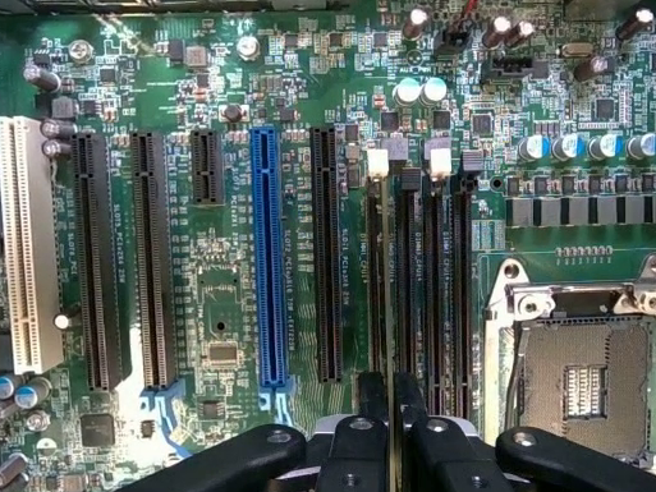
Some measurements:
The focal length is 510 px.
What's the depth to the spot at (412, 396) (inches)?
Roughly 5.4 in.

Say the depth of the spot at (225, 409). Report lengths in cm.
The depth is 19.0 cm.

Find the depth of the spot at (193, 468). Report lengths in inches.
Somewhere near 3.6 in.

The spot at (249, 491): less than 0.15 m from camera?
Yes

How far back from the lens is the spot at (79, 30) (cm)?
I'd say 18.0 cm.

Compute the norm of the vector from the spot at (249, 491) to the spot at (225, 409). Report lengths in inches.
I'd say 3.9 in.

